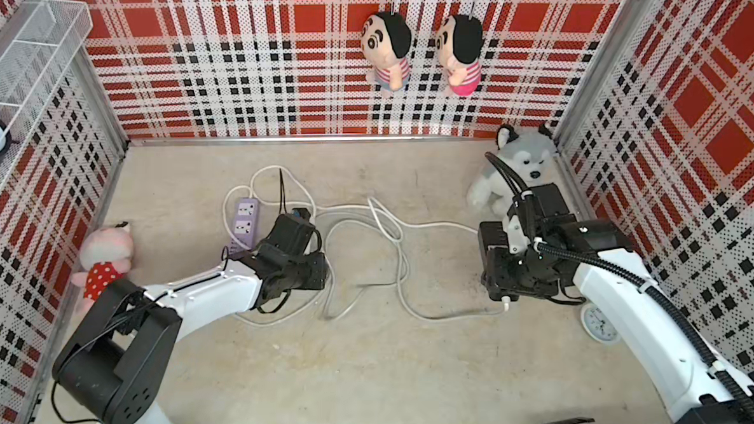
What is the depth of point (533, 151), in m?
0.94
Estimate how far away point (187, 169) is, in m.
1.17
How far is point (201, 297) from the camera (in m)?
0.55
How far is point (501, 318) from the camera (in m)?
0.92
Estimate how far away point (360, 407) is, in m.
0.82
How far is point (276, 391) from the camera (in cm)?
83.9
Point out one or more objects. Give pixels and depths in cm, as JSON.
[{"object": "white wire shelf basket", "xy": [55, 33], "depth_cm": 91.2}, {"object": "pink skirt hanging doll", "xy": [459, 41], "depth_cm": 94.9}, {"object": "blue shorts hanging doll", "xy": [386, 37], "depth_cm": 92.5}]
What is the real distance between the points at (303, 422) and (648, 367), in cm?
53.9
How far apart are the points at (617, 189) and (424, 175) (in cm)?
43.0
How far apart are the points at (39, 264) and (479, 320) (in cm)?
87.9
